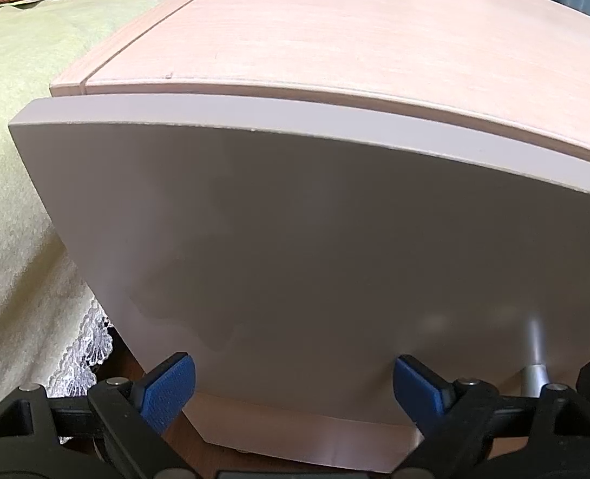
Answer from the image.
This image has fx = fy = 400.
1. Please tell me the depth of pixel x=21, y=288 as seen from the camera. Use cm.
Depth: 29 centimeters.
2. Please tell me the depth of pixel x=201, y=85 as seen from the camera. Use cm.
Depth: 11 centimeters.
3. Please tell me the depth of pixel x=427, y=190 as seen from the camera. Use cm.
Depth: 9 centimeters.
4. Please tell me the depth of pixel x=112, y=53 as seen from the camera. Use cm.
Depth: 13 centimeters.
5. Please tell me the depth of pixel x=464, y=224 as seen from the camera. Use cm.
Depth: 9 centimeters.
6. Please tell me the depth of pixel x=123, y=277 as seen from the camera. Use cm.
Depth: 14 centimeters.
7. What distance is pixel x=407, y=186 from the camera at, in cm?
Roughly 9 centimeters.
